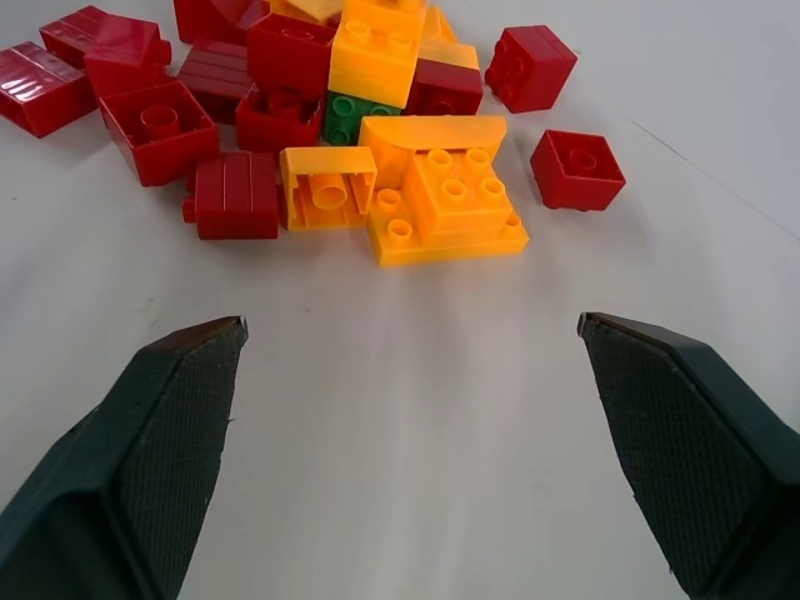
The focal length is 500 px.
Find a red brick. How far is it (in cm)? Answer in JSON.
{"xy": [284, 121], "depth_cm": 18.6}
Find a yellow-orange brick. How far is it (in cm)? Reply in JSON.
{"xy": [378, 53], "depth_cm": 18.0}
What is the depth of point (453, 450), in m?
0.155
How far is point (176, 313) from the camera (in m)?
0.164
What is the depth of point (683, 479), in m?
0.070
